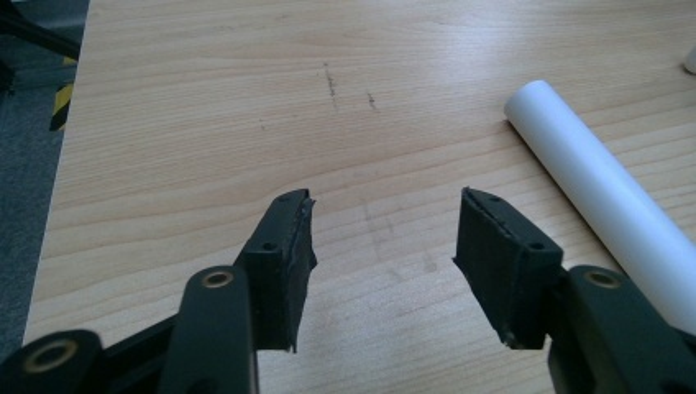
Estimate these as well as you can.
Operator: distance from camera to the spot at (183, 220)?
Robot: 0.165 meters
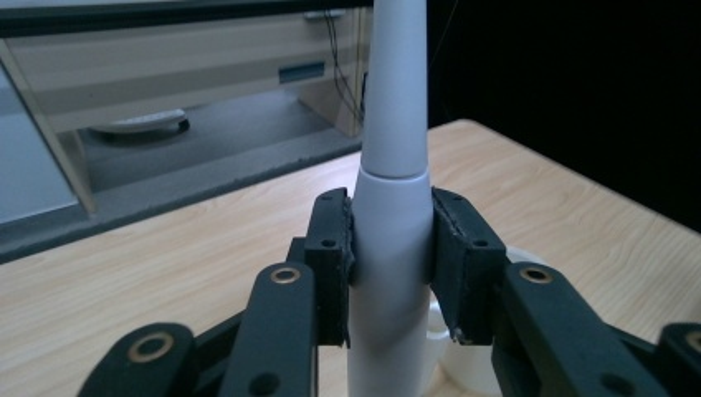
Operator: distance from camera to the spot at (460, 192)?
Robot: 0.497 meters
